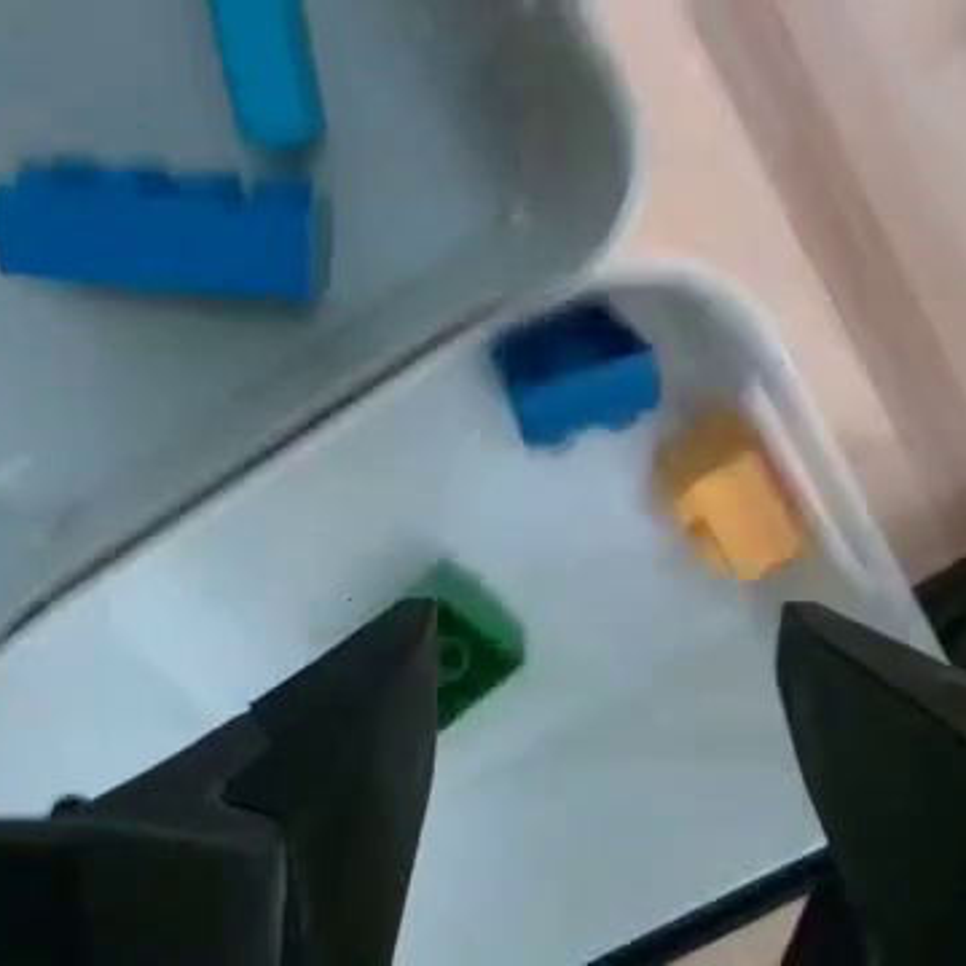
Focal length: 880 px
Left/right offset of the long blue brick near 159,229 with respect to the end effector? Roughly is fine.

3 in left

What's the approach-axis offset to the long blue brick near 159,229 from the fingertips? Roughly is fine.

3 in

